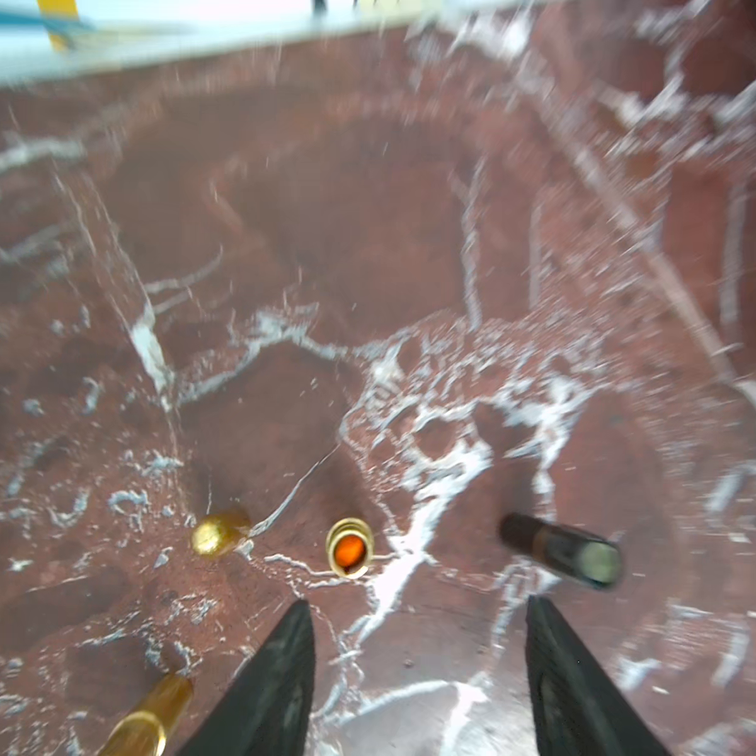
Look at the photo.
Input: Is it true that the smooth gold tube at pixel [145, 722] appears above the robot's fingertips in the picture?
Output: No.
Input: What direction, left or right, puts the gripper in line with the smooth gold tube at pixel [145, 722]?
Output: Left.
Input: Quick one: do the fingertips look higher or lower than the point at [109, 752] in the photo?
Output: Higher.
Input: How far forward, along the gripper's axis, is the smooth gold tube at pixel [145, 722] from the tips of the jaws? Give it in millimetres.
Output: 24 millimetres.
